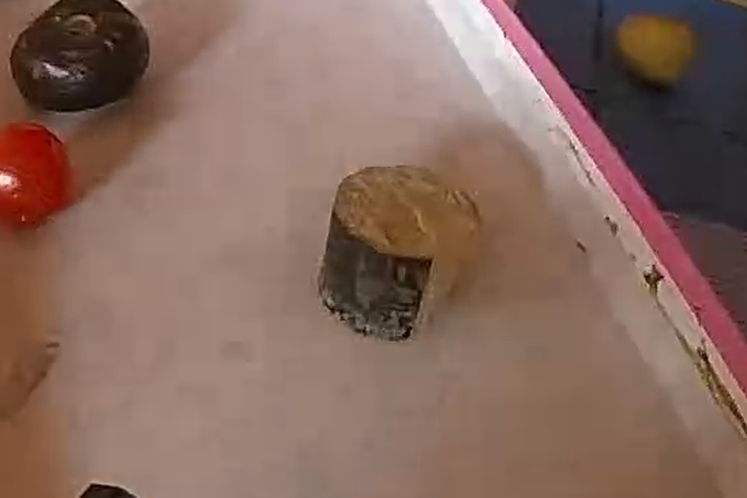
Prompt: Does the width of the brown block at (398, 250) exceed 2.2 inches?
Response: Nope

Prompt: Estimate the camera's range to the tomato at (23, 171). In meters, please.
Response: 0.185 meters or so.

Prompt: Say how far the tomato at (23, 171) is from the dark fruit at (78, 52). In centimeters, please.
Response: My estimate is 4.7 centimeters.

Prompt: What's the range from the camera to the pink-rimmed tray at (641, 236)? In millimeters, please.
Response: 193 millimeters or so.

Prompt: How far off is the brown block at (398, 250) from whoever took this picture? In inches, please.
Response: It's roughly 6.9 inches from the lens.

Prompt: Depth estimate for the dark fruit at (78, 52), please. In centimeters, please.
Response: The camera is 21.4 centimeters from the dark fruit at (78, 52).

